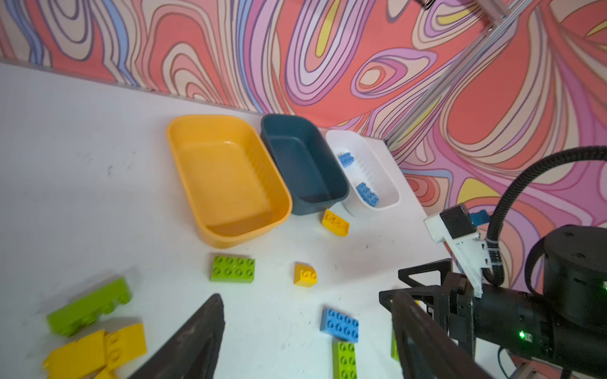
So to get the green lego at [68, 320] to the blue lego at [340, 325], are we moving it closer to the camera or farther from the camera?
farther
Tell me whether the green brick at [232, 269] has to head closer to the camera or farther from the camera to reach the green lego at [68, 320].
closer
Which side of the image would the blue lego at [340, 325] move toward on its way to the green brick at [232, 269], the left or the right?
left
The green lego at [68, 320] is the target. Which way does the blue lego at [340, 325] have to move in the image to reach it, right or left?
left
